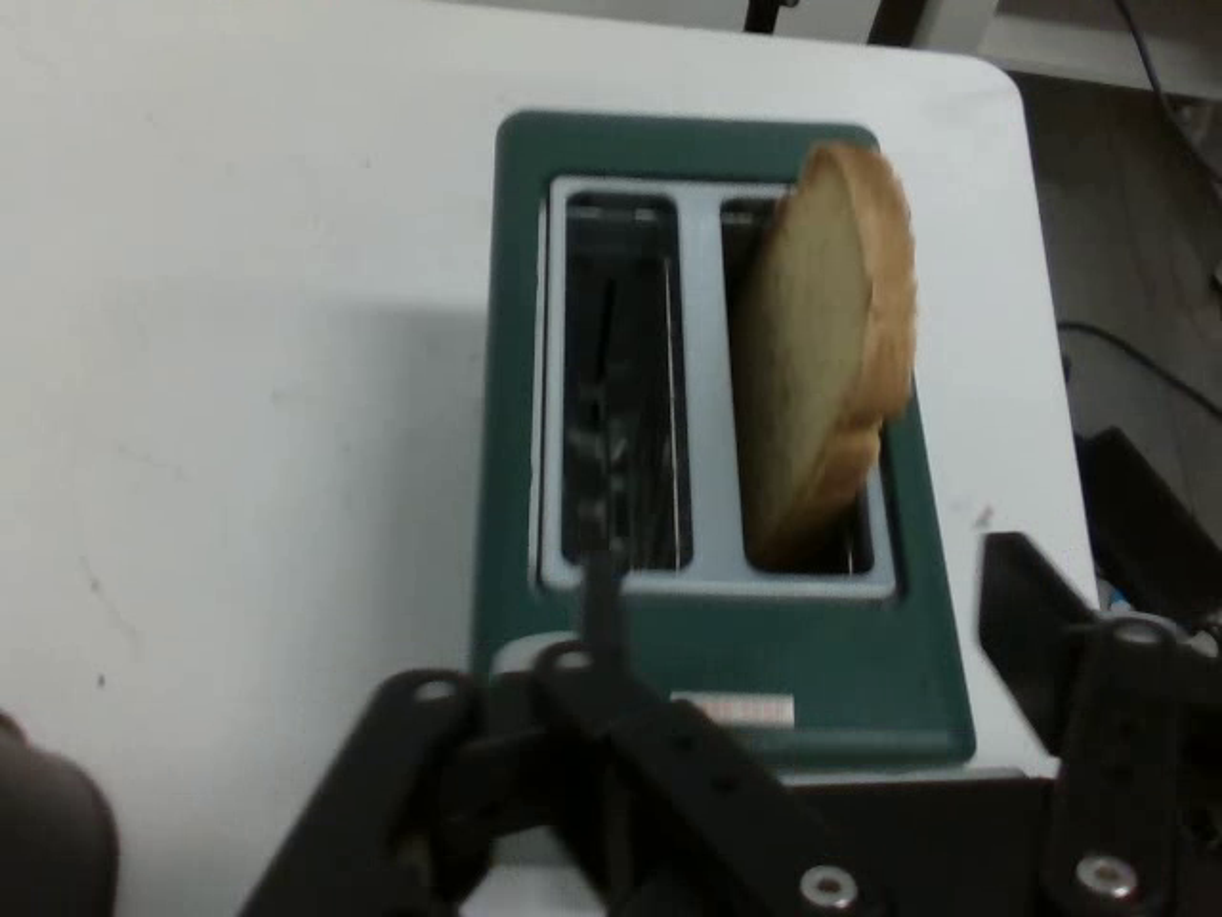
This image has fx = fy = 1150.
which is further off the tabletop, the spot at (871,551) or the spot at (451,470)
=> the spot at (871,551)
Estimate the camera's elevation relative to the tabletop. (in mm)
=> approx. 440mm
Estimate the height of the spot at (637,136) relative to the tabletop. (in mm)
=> approx. 164mm
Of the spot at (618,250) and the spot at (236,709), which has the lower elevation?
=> the spot at (236,709)
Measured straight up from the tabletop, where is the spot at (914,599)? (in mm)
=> approx. 165mm
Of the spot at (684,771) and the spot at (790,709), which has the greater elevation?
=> the spot at (684,771)
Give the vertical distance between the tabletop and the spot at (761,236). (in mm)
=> approx. 149mm
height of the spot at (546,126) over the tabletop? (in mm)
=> approx. 163mm
